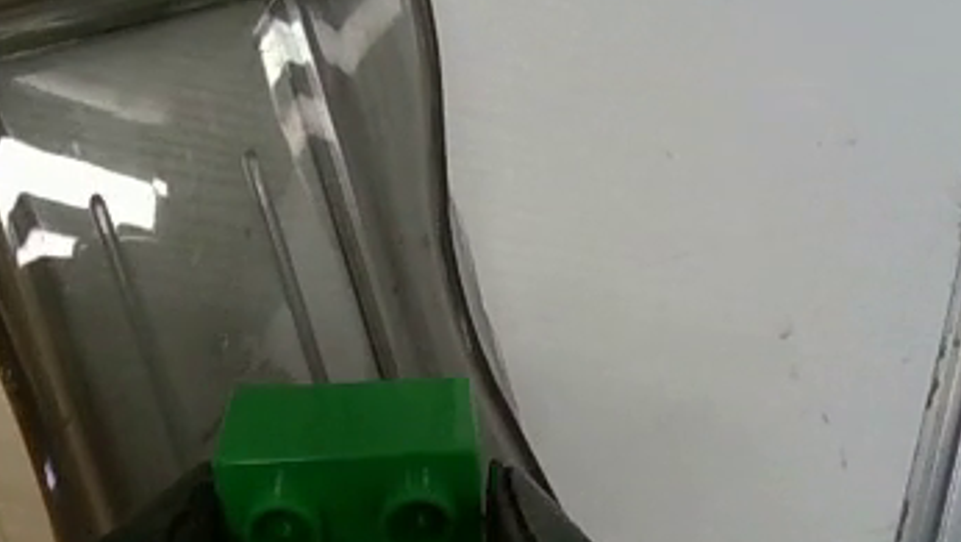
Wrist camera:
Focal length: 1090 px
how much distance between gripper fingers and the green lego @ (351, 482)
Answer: 0.6 in
